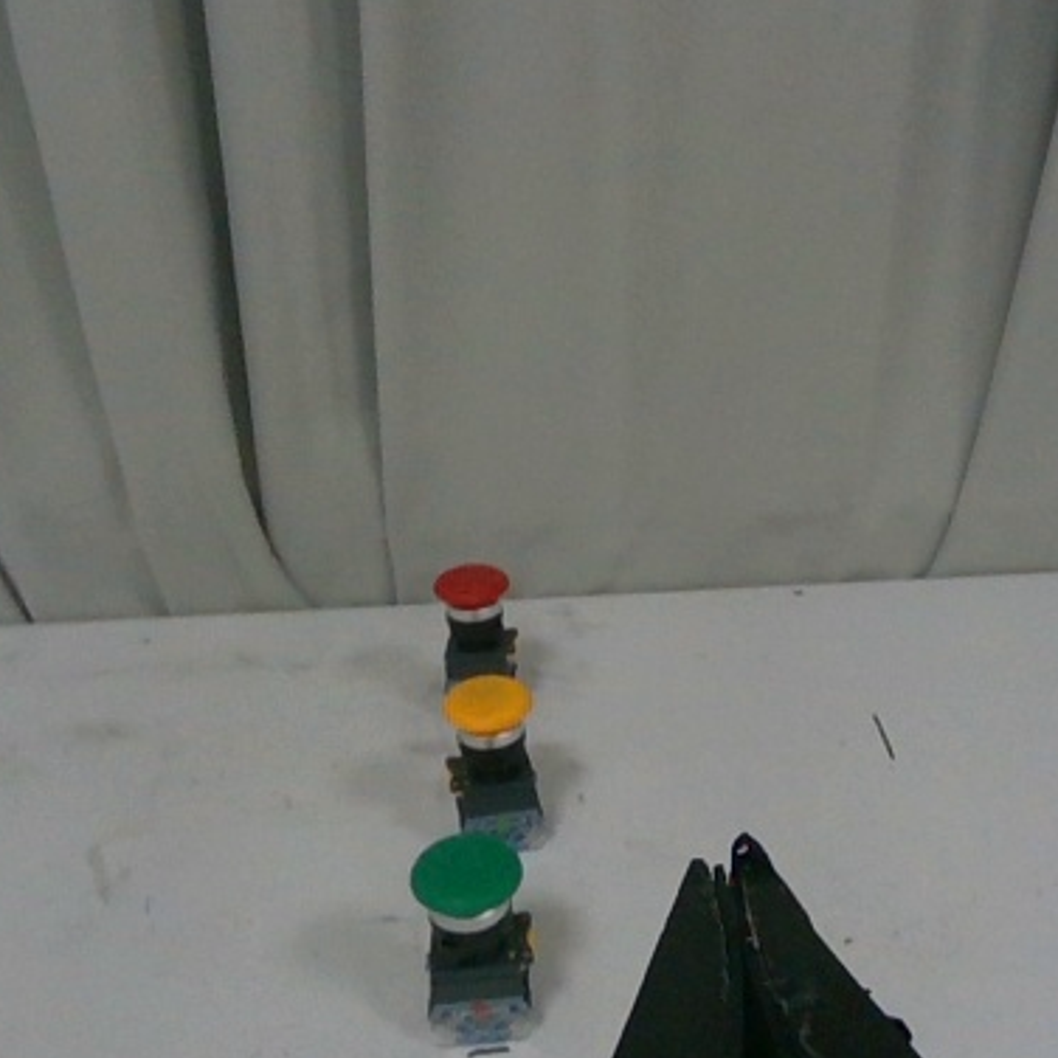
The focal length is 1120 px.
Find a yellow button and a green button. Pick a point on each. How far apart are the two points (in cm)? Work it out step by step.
Yellow button: pixel (485, 707), depth ~ 46.8 cm
Green button: pixel (465, 870), depth ~ 38.1 cm
Difference across the image ~ 5.0 cm
Depth difference = 46.8 - 38.1 = 8.7 cm
Distance = sqrt(difference across the image**2 + depth difference**2) = sqrt(5.0**2 + 8.7**2) = 10.0 cm
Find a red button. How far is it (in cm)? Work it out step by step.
Location: (471, 586)
Edges: (434, 586), (507, 586)
Span in pixels = 507 - 434 = 73 px
Actual span ~ 3.7 cm
Depth = focal length * actual span / span in pixels = 1120 * 3.7 / 73 = 56.8 cm
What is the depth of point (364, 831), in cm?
51.8
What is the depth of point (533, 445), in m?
0.635
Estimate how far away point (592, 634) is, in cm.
66.5
